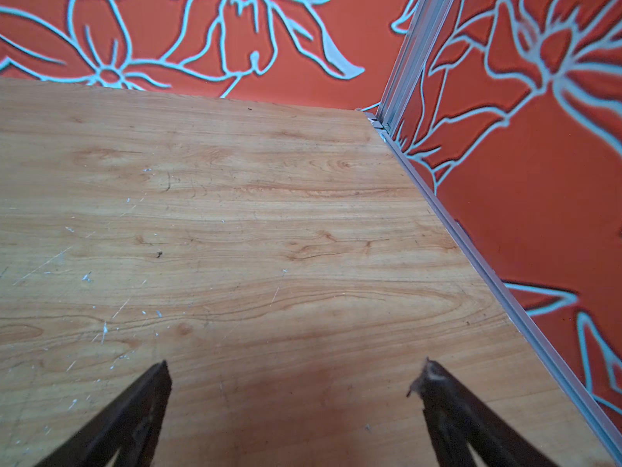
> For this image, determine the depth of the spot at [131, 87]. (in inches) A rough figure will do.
roughly 15 inches
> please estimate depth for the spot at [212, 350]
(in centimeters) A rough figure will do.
roughly 16 centimeters
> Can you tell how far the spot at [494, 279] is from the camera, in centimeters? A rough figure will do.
roughly 31 centimeters
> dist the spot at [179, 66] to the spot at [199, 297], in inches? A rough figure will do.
roughly 14 inches
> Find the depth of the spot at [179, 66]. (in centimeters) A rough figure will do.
roughly 37 centimeters
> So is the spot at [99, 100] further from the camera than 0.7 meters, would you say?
no
